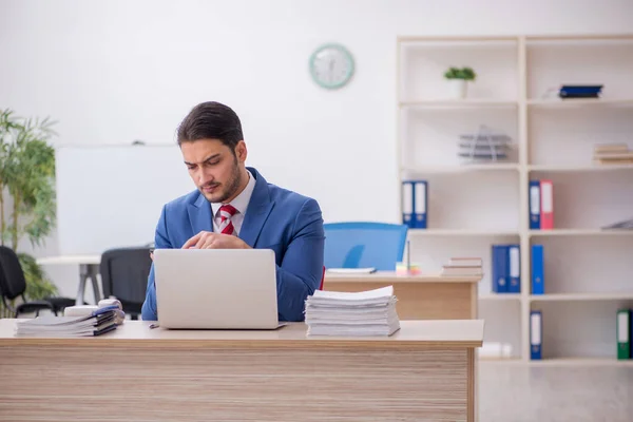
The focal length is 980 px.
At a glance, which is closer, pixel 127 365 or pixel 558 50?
pixel 127 365

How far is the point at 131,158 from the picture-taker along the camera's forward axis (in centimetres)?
692

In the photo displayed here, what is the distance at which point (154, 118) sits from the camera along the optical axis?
7.22m

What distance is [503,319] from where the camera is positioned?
7090 mm

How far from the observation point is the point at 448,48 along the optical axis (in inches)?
279

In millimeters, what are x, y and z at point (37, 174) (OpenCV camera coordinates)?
(-2067, -270, 7238)

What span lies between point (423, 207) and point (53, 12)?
3125 millimetres

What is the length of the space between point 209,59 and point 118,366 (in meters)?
4.65

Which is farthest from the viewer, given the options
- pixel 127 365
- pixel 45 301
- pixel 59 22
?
pixel 59 22

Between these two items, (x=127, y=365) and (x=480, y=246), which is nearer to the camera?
(x=127, y=365)

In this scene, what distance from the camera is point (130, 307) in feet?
19.5

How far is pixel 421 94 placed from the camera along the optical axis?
7.14 metres

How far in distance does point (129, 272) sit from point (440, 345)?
139 inches

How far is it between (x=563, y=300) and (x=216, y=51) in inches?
122

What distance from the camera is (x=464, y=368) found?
266 centimetres

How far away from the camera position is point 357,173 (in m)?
7.12

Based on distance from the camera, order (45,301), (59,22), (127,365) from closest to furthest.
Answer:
(127,365) → (45,301) → (59,22)

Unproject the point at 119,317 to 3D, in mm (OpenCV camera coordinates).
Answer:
(-624, 336, 3100)

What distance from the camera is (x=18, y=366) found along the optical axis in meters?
2.86

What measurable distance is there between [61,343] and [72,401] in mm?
171

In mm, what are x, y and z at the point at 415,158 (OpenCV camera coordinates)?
(719, -381, 7129)

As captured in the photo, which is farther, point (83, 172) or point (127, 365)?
point (83, 172)

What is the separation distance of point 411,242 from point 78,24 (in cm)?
295
